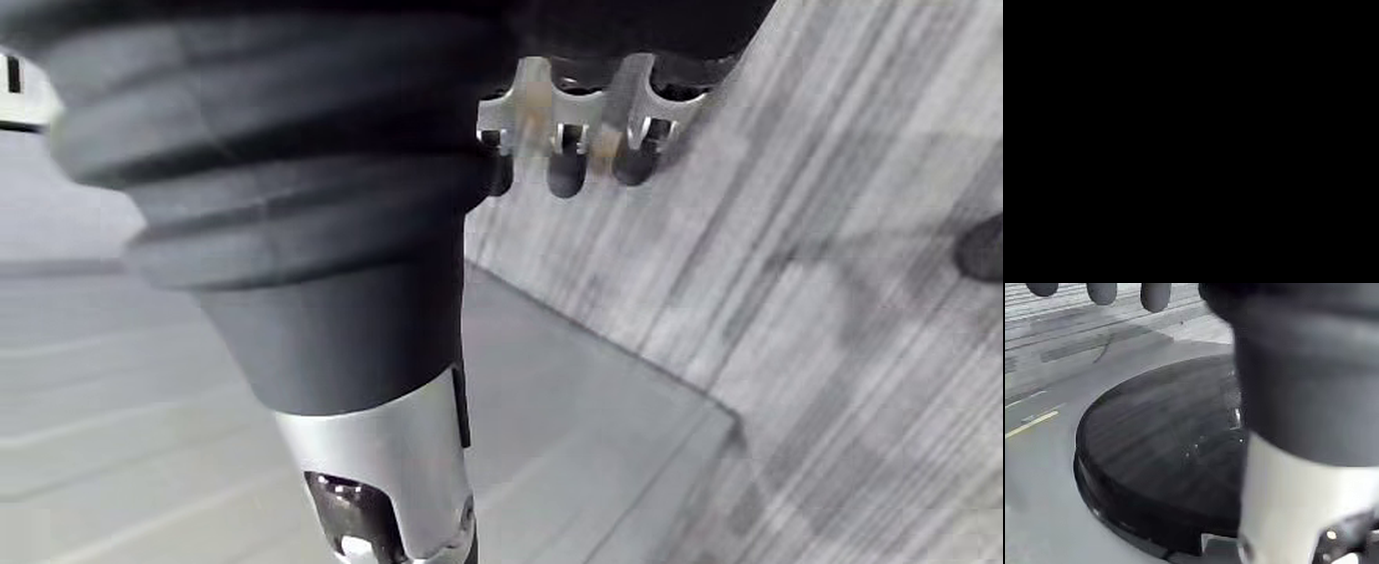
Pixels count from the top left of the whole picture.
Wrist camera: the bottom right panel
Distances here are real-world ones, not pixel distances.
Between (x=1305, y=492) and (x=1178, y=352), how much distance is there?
27.14 inches

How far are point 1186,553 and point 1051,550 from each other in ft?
0.374

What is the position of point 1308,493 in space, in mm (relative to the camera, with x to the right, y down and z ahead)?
(26, 16, 94)

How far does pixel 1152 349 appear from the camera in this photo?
0.823m

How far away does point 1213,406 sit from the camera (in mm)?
455

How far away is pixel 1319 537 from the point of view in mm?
103

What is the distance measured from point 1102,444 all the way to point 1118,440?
0.018 meters

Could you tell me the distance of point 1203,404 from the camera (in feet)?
1.522

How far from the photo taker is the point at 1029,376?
65.7 cm

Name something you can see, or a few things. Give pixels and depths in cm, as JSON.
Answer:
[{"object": "glossy door", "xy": [1141, 454], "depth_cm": 37.1}]

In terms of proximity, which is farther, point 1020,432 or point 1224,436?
point 1020,432

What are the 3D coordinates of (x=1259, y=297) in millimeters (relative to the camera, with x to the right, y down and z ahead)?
(10, -20, 59)

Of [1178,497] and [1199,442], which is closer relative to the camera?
[1178,497]

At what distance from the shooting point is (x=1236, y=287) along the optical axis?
60 millimetres

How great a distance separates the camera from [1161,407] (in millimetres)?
461

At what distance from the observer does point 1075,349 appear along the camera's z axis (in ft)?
2.338

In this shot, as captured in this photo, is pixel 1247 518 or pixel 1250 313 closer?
pixel 1250 313

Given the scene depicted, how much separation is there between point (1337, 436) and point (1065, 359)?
2.294 feet
